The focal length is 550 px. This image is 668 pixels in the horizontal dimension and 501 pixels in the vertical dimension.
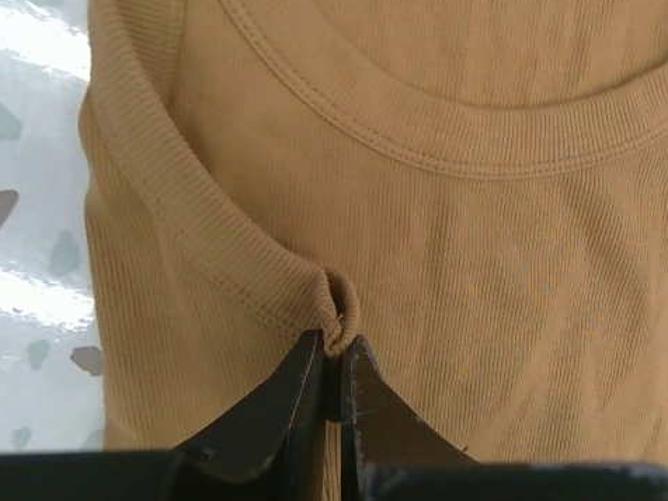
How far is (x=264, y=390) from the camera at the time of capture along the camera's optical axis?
3.98 inches

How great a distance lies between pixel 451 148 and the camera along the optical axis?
0.599 feet

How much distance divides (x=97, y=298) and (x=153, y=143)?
5.0 centimetres

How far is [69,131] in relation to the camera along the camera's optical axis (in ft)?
0.526

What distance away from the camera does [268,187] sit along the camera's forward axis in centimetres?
17.3

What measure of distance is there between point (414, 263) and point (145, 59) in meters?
0.105

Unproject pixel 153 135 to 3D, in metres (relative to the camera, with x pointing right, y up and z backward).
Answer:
(-0.047, 0.030, -0.147)

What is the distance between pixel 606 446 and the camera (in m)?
0.223

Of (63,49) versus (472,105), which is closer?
(63,49)

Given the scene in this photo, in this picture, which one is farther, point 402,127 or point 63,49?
point 402,127

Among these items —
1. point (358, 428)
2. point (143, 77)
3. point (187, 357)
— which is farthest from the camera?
point (187, 357)

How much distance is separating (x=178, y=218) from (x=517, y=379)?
0.139 meters

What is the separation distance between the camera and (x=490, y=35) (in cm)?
17.8

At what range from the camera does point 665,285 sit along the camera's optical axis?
212mm

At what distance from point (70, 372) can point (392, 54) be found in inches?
5.60

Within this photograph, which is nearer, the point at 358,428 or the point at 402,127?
the point at 358,428

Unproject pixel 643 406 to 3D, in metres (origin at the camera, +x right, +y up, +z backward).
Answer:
(0.131, -0.066, -0.223)

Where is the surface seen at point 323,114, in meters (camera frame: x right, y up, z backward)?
(-0.003, 0.042, -0.170)

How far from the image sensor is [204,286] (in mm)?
159

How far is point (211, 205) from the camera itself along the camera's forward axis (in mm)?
150

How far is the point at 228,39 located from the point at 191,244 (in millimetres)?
60

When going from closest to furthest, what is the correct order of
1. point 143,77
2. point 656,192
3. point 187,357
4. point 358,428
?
point 358,428 < point 143,77 < point 187,357 < point 656,192
